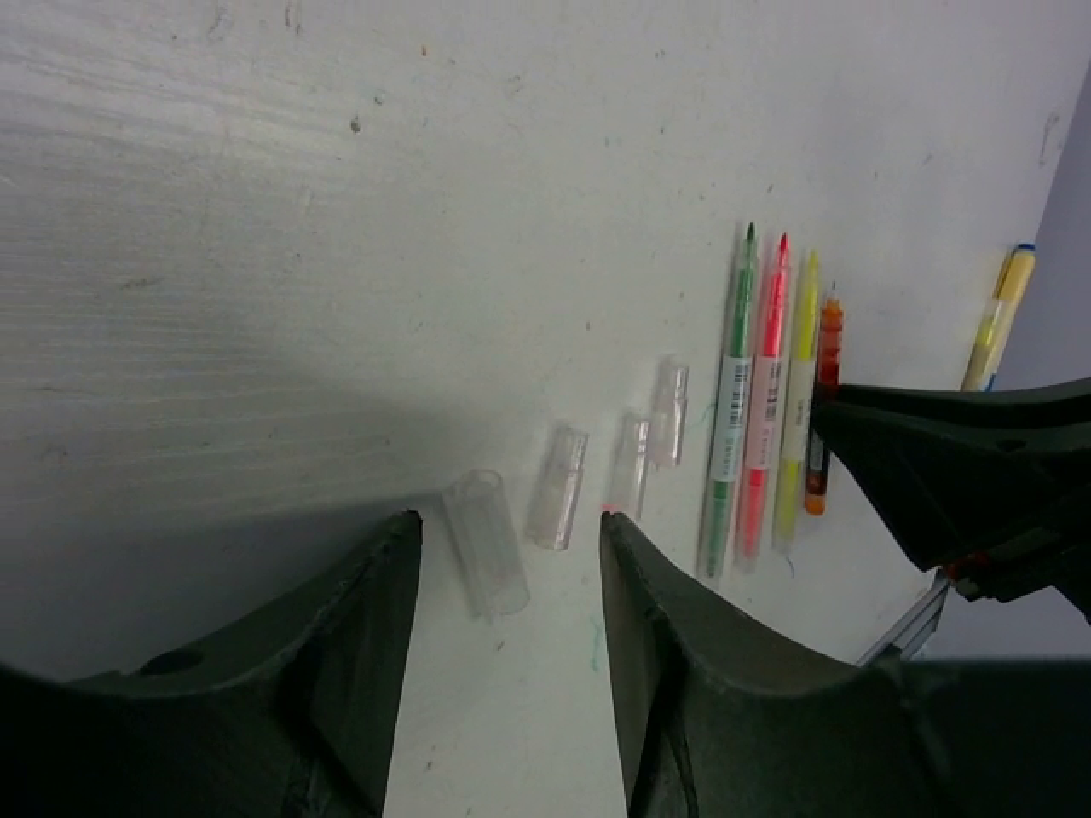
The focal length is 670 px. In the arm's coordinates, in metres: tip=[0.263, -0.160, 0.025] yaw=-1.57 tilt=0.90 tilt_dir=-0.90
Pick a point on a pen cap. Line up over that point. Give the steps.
Pen cap: pixel (474, 503)
Spot straight below the gripper: (463, 495)
Offset right in the image: about 0.003 m
Offset up in the image: about -0.004 m
Image right, in the arm's axes = (cos(yaw), sin(yaw)) = (cos(-1.57), sin(-1.57)) = (0.001, -1.000)
Image up, in the arm's axes = (-sin(yaw), cos(yaw)) = (1.000, 0.001)
Move = offset right * image right + offset up * image up = 0.003 * (0.001, -1.000) + (-0.004) * (1.000, 0.001) = (-0.004, -0.003) m
Target = tip + move = (0.263, -0.160) + (-0.004, -0.003) = (0.259, -0.163) m
Distance to move = sqrt((-0.004)^2 + (-0.003)^2) = 0.005 m
Lined up already (within 0.02 m)? 0.005 < 0.02, so yes
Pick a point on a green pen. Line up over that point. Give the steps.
Green pen: pixel (733, 396)
Spot straight below the gripper: (463, 495)
Offset right in the image: about 0.117 m
Offset up in the image: about 0.001 m
Image right, in the arm's axes = (cos(yaw), sin(yaw)) = (cos(-1.57), sin(-1.57)) = (0.001, -1.000)
Image up, in the arm's axes = (-sin(yaw), cos(yaw)) = (1.000, 0.001)
Move = offset right * image right + offset up * image up = 0.117 * (0.001, -1.000) + 0.001 * (1.000, 0.001) = (0.001, -0.117) m
Target = tip + move = (0.263, -0.160) + (0.001, -0.117) = (0.264, -0.277) m
Distance to move = sqrt(0.001^2 + (-0.117)^2) = 0.117 m
Lined up already (within 0.02 m)? 0.117 >= 0.02, so no
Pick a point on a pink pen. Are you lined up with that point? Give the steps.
Pink pen: pixel (767, 367)
Spot straight below the gripper: (463, 495)
Offset right in the image: about 0.143 m
Offset up in the image: about 0.006 m
Image right, in the arm's axes = (cos(yaw), sin(yaw)) = (cos(-1.57), sin(-1.57)) = (0.001, -1.000)
Image up, in the arm's axes = (-sin(yaw), cos(yaw)) = (1.000, 0.001)
Move = offset right * image right + offset up * image up = 0.143 * (0.001, -1.000) + 0.006 * (1.000, 0.001) = (0.006, -0.143) m
Target = tip + move = (0.263, -0.160) + (0.006, -0.143) = (0.269, -0.303) m
Distance to move = sqrt(0.006^2 + (-0.143)^2) = 0.143 m
Lined up (within 0.02 m)? 0.143 >= 0.02, so no
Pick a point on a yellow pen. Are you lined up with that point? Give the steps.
Yellow pen: pixel (802, 370)
Spot straight below the gripper: (463, 495)
Offset right in the image: about 0.179 m
Offset up in the image: about -0.002 m
Image right, in the arm's axes = (cos(yaw), sin(yaw)) = (cos(-1.57), sin(-1.57)) = (0.001, -1.000)
Image up, in the arm's axes = (-sin(yaw), cos(yaw)) = (1.000, 0.001)
Move = offset right * image right + offset up * image up = 0.179 * (0.001, -1.000) + (-0.002) * (1.000, 0.001) = (-0.002, -0.179) m
Target = tip + move = (0.263, -0.160) + (-0.002, -0.179) = (0.261, -0.339) m
Distance to move = sqrt((-0.002)^2 + (-0.179)^2) = 0.179 m
Lined up (within 0.02 m)? 0.179 >= 0.02, so no
